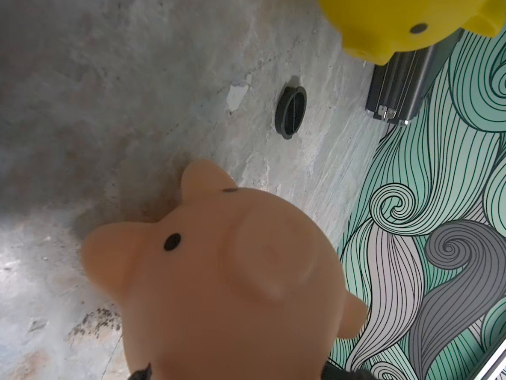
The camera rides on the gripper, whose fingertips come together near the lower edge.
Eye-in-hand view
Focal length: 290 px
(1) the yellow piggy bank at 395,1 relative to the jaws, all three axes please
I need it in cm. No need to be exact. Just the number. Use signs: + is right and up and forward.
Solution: [7, 11, 10]
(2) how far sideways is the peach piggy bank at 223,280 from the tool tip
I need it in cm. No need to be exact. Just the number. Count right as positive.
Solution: -1
